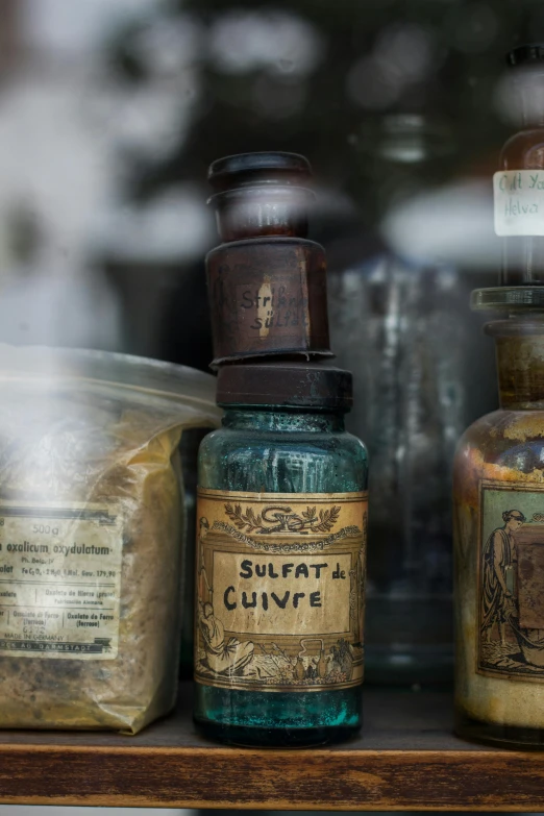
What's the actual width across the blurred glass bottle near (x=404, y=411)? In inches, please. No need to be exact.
I'd estimate 2 inches.
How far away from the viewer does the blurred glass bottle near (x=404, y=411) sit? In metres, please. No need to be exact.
It's 0.71 metres away.
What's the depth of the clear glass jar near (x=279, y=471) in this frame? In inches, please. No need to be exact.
The clear glass jar near (x=279, y=471) sits about 23 inches away.
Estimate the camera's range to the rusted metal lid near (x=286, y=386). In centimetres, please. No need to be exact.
Roughly 58 centimetres.
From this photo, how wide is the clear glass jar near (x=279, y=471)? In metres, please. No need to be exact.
I'd put it at 0.06 metres.
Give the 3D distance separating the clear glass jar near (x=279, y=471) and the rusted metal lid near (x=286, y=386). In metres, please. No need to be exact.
~0.03 metres
